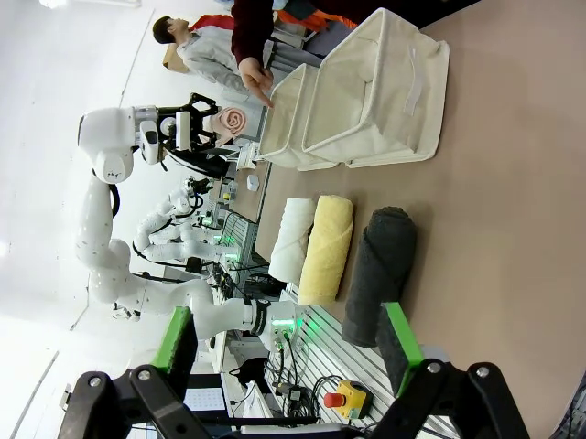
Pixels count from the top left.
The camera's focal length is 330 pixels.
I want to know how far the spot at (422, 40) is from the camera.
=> Maybe 0.462m.
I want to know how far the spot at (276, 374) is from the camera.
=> Maybe 1.164m.
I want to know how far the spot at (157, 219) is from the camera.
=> Maybe 2.032m.
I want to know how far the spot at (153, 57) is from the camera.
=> Maybe 4.113m.
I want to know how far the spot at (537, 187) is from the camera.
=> Maybe 0.298m.
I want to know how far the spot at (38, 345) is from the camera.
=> Maybe 2.933m.
